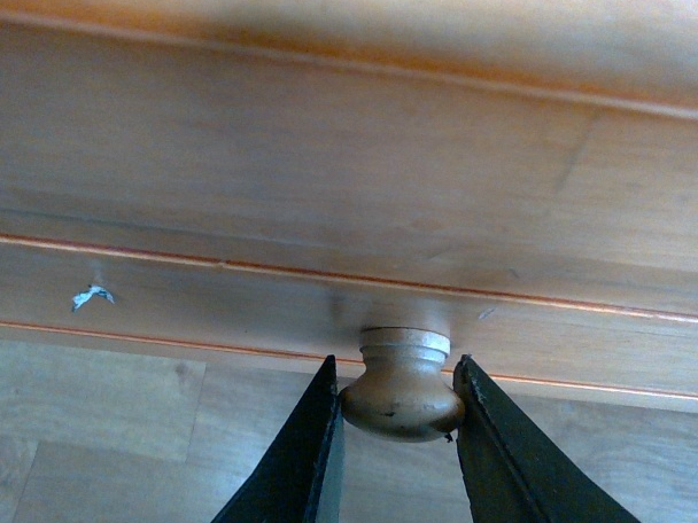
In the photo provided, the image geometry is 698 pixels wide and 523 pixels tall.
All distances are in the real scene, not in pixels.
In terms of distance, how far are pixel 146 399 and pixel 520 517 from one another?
0.401 metres

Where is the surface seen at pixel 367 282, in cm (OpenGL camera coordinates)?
(0.3, -0.3, -7.4)

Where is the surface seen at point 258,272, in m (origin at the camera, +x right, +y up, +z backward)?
(-0.014, -0.002, -0.072)

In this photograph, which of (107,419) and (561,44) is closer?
(561,44)

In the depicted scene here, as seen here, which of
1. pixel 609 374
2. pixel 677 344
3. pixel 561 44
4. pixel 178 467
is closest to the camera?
pixel 561 44

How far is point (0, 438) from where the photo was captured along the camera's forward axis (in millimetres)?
383

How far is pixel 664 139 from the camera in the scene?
0.051 metres

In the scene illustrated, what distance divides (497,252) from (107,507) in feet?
1.409

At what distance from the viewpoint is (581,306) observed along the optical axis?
0.077m

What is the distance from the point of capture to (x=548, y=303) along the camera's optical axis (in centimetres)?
7.7

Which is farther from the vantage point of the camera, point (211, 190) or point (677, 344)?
point (677, 344)

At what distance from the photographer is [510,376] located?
0.124 m

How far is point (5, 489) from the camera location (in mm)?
370

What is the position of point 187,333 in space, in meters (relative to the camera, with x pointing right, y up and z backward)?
(-0.039, -0.017, -0.110)

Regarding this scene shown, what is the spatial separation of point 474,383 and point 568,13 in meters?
0.060

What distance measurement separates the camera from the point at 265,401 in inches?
16.04

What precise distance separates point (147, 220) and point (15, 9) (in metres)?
0.030

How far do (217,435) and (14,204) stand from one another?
374 mm

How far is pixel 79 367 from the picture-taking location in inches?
15.89

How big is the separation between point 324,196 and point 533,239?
0.030m

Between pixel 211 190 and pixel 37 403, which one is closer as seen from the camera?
pixel 211 190

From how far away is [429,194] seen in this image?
0.061m

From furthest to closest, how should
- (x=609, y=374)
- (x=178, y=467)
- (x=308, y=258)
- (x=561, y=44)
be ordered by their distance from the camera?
(x=178, y=467)
(x=609, y=374)
(x=308, y=258)
(x=561, y=44)
